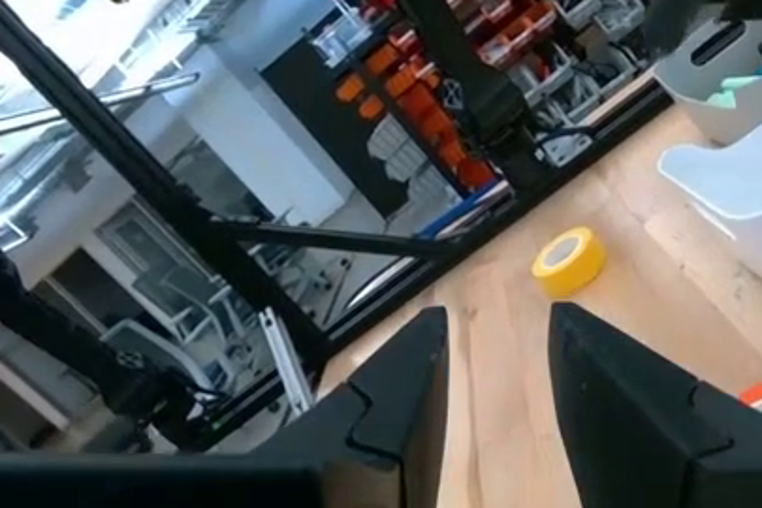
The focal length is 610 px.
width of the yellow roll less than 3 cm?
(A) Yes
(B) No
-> (B)
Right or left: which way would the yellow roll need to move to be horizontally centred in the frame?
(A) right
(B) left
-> (B)
